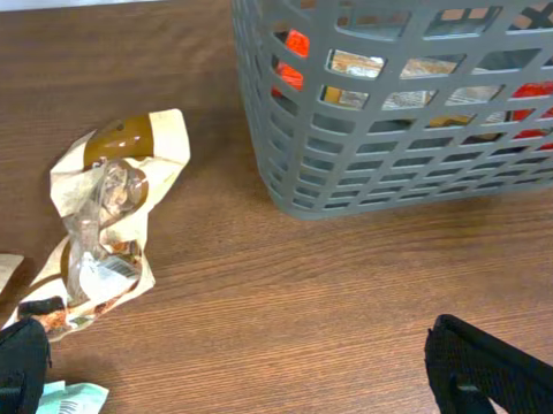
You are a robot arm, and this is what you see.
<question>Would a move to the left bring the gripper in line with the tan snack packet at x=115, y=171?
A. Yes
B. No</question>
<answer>A.</answer>
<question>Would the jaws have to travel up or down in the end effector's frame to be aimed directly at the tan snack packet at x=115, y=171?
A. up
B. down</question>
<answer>B.</answer>
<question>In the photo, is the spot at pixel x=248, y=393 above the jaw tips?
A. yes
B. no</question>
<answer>B.</answer>
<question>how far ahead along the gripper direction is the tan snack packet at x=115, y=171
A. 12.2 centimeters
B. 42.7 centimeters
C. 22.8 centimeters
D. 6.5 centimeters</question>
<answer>C.</answer>
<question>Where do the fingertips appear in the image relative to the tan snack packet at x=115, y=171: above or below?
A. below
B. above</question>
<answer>A.</answer>
